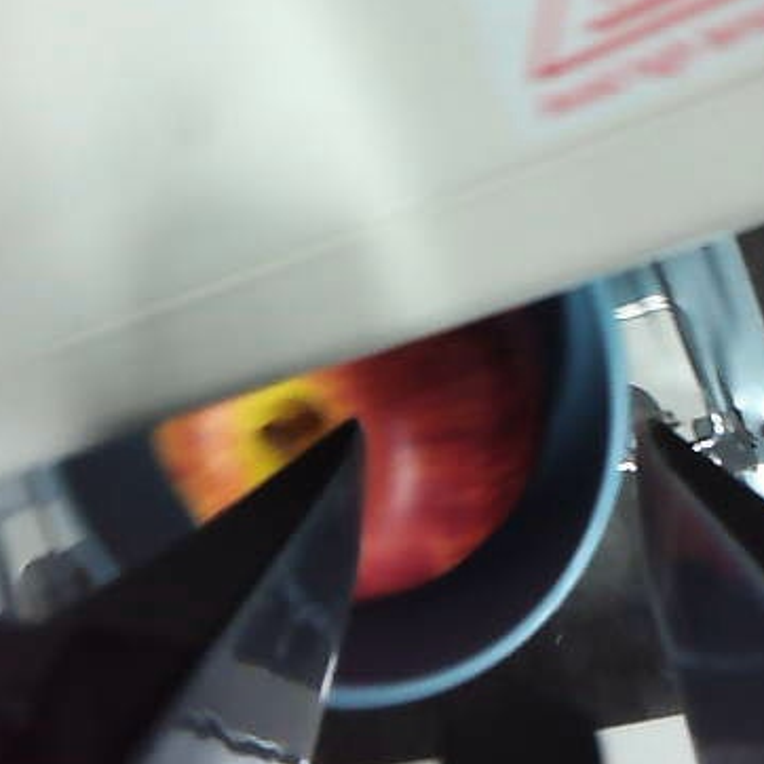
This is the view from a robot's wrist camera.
Relative to the hand, does the apple @ 429,454 fall on the left or right?
Answer: left
What advance is still needed to bring the fingertips level with the apple @ 429,454? No need to be exact.
Answer: 25 mm
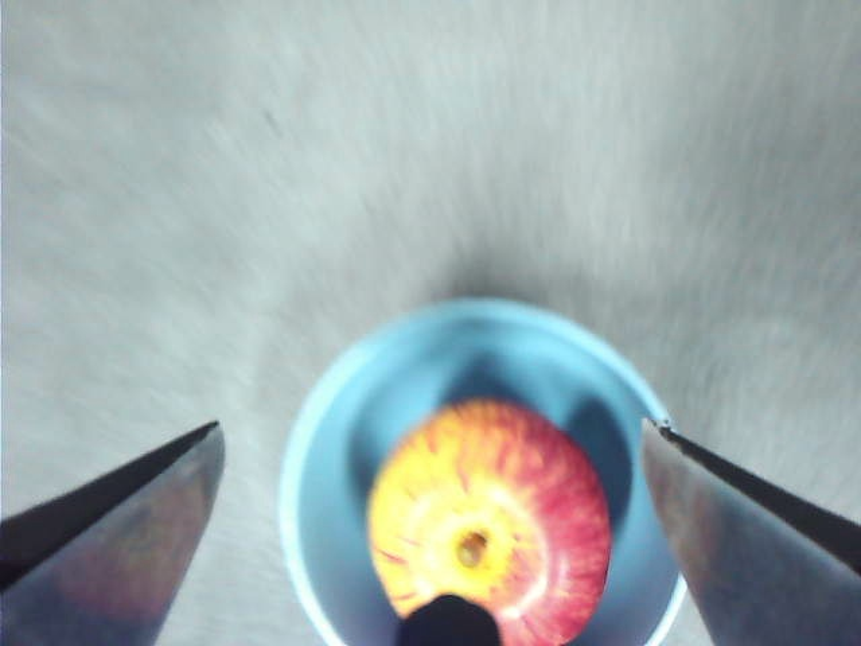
Relative to the hand, does the apple @ 491,517 fall on the left or right?
Answer: right
What advance is still needed to bring the fingertips level with the blue bowl @ 338,471? No need to be exact.
Answer: 60 mm
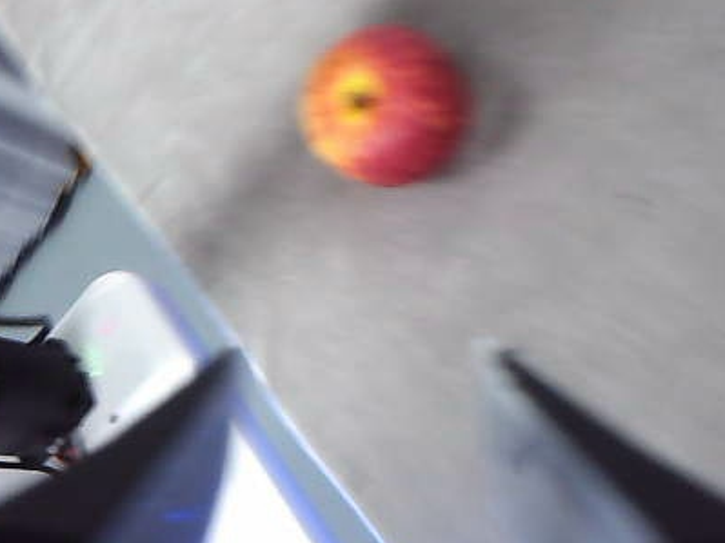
What advance is still needed to bring the fingertips level with the apple @ 386,104? No need to be exact.
Answer: 232 mm
